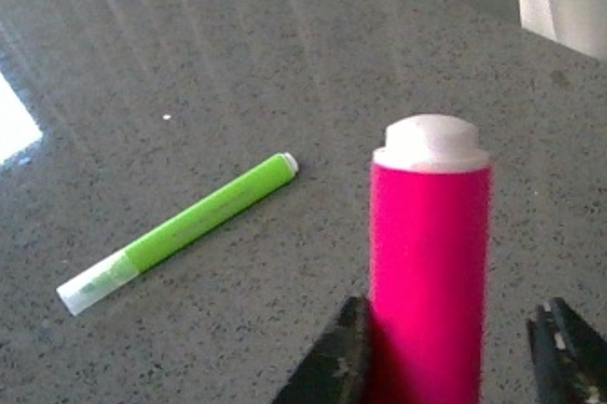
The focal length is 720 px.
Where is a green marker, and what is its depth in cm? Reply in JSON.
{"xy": [276, 173], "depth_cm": 39.2}
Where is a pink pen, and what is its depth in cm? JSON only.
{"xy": [433, 169], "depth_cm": 8.4}
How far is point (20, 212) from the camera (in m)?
0.421
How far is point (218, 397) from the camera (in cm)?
30.5
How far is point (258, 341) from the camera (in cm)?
32.3
